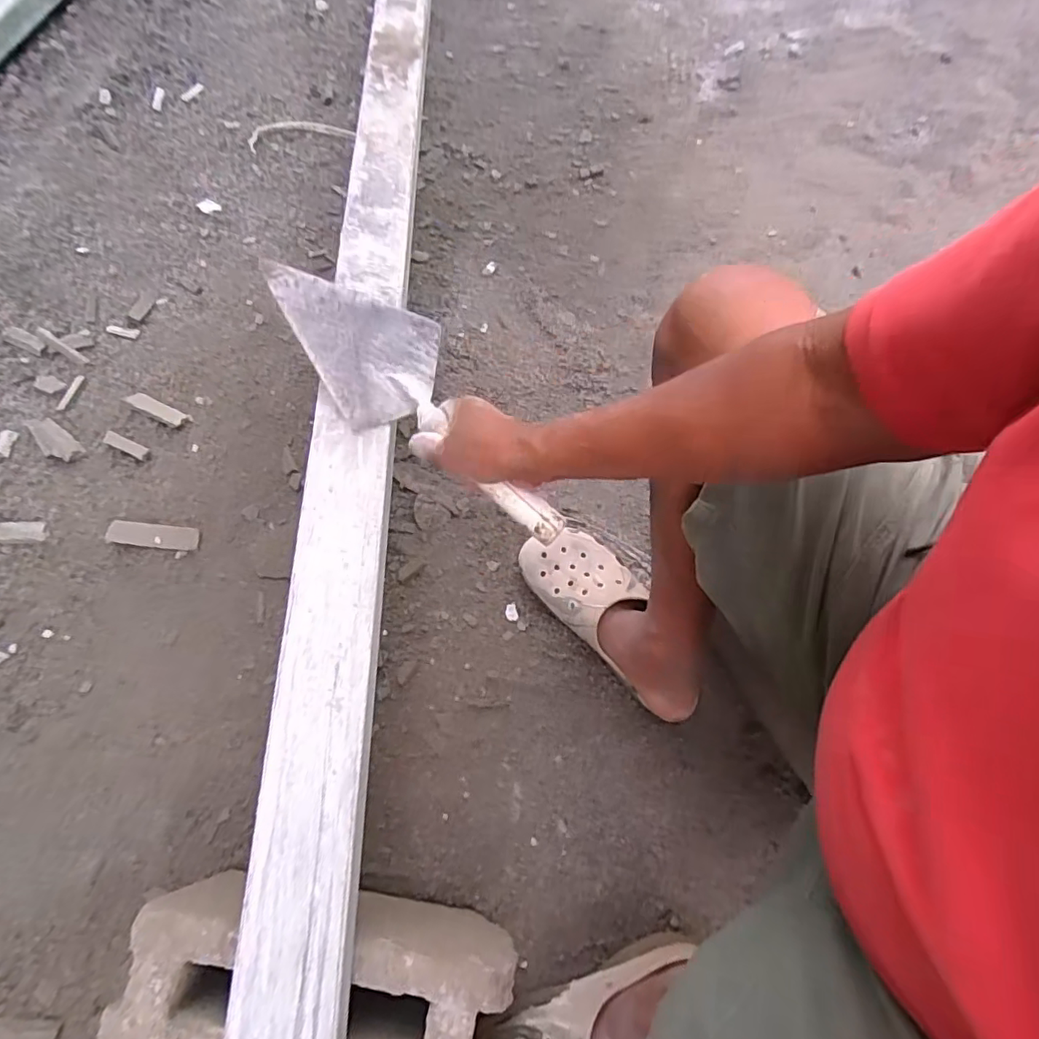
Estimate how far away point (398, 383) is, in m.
0.52
